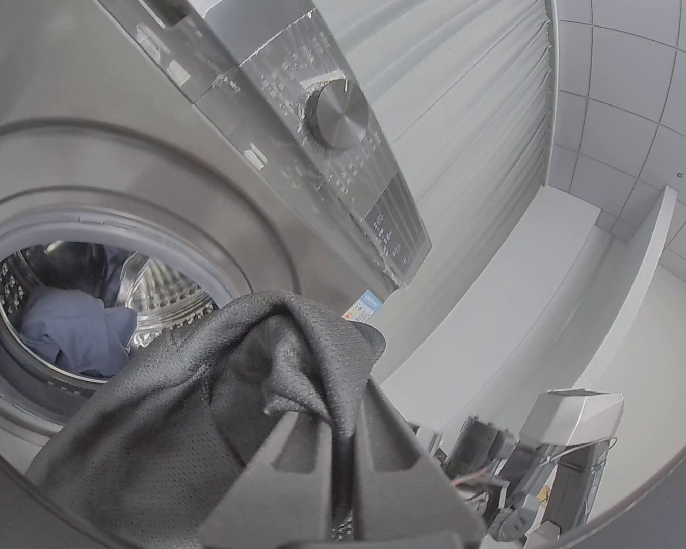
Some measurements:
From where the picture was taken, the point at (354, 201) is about 0.255 m away.
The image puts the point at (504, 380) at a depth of 2.069 m.
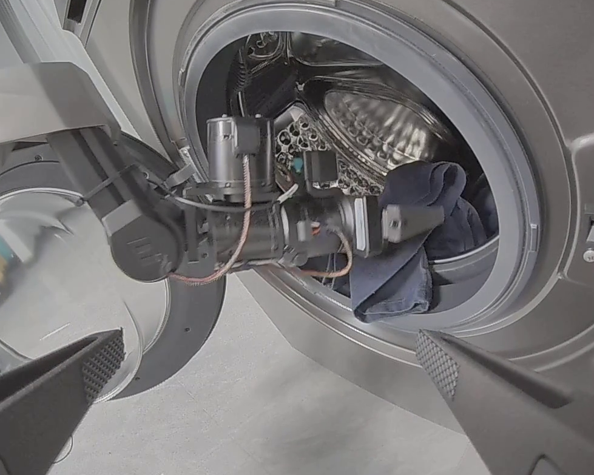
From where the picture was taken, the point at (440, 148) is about 0.464 m away.
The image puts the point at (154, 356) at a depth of 0.450 m.
